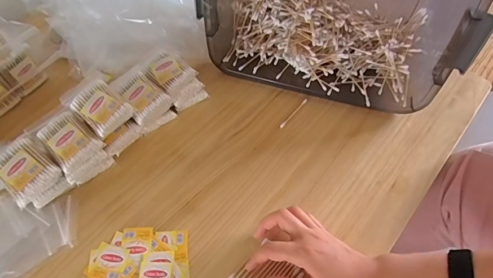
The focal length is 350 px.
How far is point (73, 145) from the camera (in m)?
0.459
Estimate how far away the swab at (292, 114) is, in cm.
57.4
